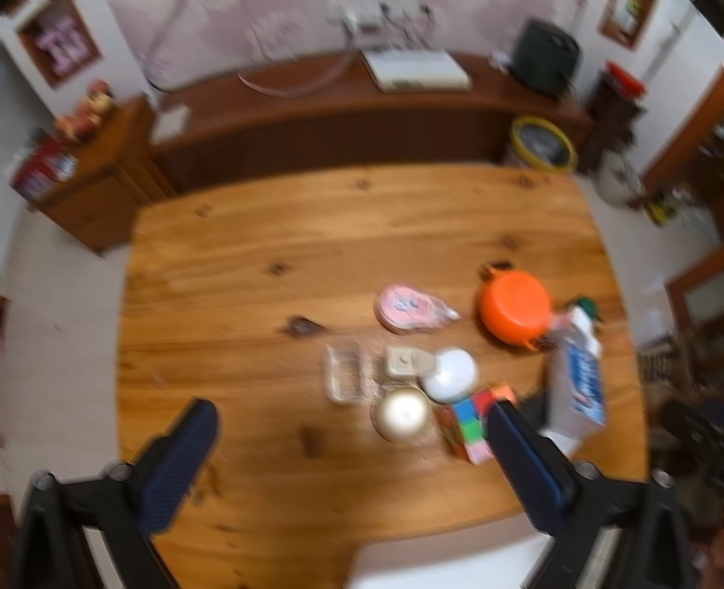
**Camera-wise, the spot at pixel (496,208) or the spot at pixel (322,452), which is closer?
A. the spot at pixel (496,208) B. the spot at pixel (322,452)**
B.

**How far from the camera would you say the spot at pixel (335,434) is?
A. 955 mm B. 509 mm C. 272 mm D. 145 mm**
C.

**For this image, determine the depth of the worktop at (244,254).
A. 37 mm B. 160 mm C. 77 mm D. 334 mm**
D.

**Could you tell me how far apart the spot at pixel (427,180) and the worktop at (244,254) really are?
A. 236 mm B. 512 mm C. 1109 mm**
A.

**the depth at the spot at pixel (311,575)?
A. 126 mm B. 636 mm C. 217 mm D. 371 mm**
C.

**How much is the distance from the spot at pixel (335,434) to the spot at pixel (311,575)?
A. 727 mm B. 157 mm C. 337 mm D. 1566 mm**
B.

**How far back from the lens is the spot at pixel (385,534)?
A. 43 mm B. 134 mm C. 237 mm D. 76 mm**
C.

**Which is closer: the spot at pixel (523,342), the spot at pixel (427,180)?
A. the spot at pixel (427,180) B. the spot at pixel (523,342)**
B.

